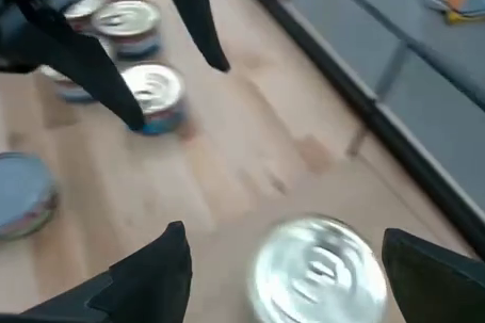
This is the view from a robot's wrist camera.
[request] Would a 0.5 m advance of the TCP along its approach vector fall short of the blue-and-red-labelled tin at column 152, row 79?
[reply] nope
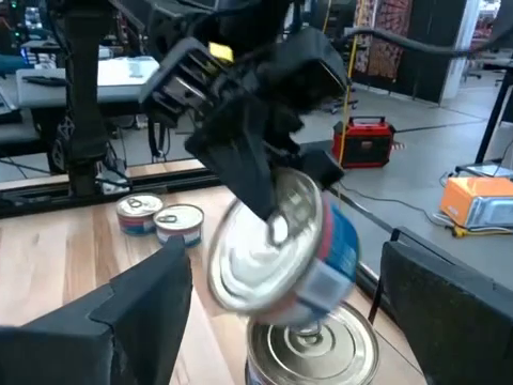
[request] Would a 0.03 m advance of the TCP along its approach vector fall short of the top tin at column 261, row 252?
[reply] yep
